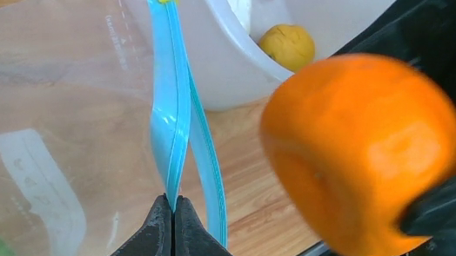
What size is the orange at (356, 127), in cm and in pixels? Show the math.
Real span ≈ 5.7 cm
Edge pixels: (314, 63), (407, 205)
Span in pixels = √((407 − 314)² + (205 − 63)²) = 170 px
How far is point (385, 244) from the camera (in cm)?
12.6
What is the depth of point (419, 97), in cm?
11.7
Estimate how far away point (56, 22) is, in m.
0.361
